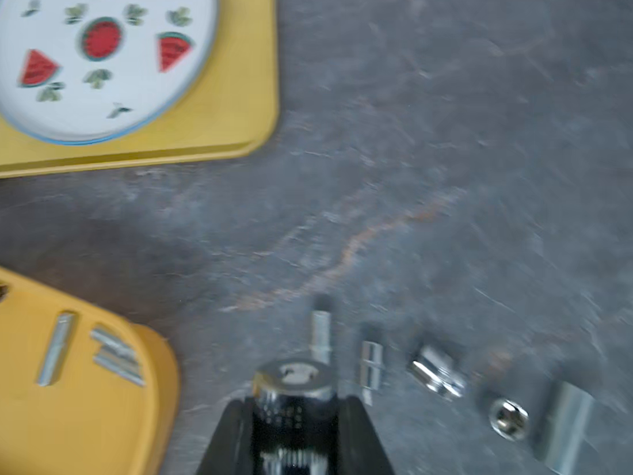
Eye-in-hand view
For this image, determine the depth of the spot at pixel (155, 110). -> 11.4 in
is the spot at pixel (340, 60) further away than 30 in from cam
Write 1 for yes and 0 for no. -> 0
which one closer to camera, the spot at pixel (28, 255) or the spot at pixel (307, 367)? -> the spot at pixel (307, 367)
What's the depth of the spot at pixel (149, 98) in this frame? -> 11.6 in
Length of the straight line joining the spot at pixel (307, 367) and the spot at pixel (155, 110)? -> 10.2 in
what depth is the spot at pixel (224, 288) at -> 11.0 in
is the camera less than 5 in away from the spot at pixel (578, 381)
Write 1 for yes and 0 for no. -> 0
